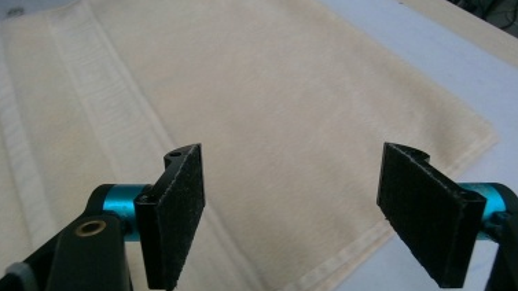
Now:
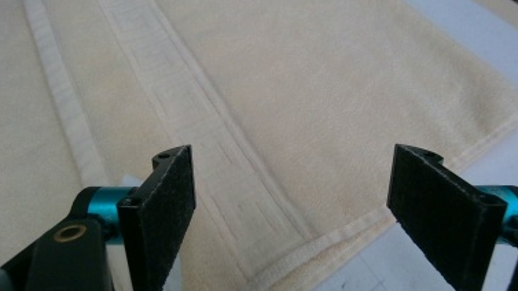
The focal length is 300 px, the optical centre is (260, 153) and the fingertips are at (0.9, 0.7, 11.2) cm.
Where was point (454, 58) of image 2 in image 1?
[413, 86]
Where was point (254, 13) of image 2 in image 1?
[213, 55]
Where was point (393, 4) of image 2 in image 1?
[352, 35]
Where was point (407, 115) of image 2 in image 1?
[366, 151]
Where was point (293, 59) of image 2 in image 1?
[250, 101]
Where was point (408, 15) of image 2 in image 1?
[367, 45]
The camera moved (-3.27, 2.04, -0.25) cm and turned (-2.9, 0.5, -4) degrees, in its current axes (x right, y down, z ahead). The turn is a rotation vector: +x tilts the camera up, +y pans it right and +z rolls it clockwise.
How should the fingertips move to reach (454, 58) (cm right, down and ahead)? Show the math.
In image 1: (413, 86)
Lens distortion: small
Without the rotation = (413, 86) rotated by (2.9, -0.5, 4) degrees = (416, 81)
Disparity in x = 416 - 454 = -38 px
Pixels from centre = 416 - 260 = 156 px
Depth = (focal length * move right - pixels from centre * move ahead) / disparity = (300 * (-3.27) - 156 * (-0.25)) / (-38) = (-981 - (-39)) / (-38) = -942 / (-38) = 24.8 cm
Right of the camera ≈ 16.2 cm
Down from the camera ≈ -8.0 cm
Offset = (right, down, depth) - fingertips = (16.2, -8.0, 24.8) - (0.9, 0.7, 11.2) = (15.3, -8.7, 13.6) cm
Would the fingertips close on that exact spot? no
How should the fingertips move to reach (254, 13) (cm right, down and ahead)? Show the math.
In image 1: (213, 55)
Lens distortion: small
Without the rotation = (213, 55) rotated by (2.9, -0.5, 4) degrees = (217, 35)
Disparity in x = 217 - 254 = -37 px
Pixels from centre = 217 - 260 = -43 px
Depth = (focal length * move right - pixels from centre * move ahead) / disparity = (300 * (-3.27) - (-43) * (-0.25)) / (-37) = (-981 - 10.75) / (-37) = -991.75 / (-37) = 26.8 cm
Right of the camera = (x - centre x) * depth / focal length = (254 - 260) * 26.8 / 300 = -0.5 cm
Down from the camera = (y - centre y) * depth / focal length = (13 - 153) * 26.8 / 300 = -12.5 cm
Offset = (right, down, depth) - fingertips = (-0.5, -12.5, 26.8) - (0.9, 0.7, 11.2) = (-1.4, -13.2, 15.6) cm
Would the fingertips close on that exact spot? no
